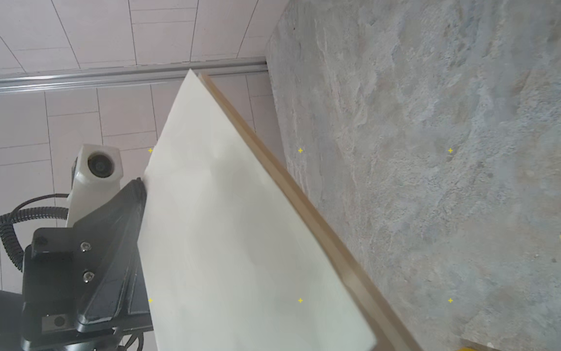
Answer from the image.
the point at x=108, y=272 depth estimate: 0.203 m
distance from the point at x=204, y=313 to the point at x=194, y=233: 0.033 m
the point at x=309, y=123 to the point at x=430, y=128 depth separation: 0.267 m
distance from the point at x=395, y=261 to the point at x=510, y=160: 0.210 m
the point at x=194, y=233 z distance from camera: 0.148 m
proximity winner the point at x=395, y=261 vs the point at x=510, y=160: the point at x=510, y=160
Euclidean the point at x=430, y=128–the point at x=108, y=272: 0.380 m
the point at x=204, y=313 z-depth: 0.133 m
